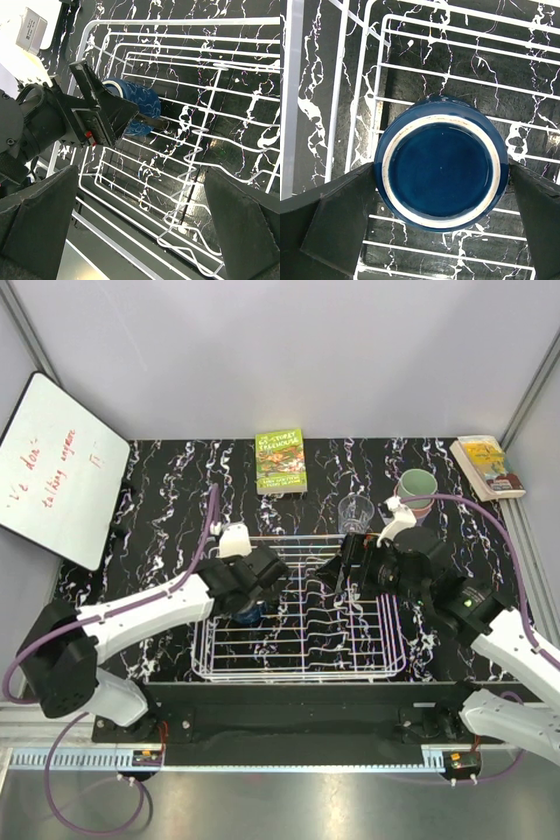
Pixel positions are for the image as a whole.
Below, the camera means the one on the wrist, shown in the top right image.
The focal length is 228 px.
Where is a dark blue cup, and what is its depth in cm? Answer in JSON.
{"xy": [441, 171], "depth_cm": 13.3}
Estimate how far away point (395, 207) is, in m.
0.13
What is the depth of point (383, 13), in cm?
21.7
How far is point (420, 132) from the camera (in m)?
0.13
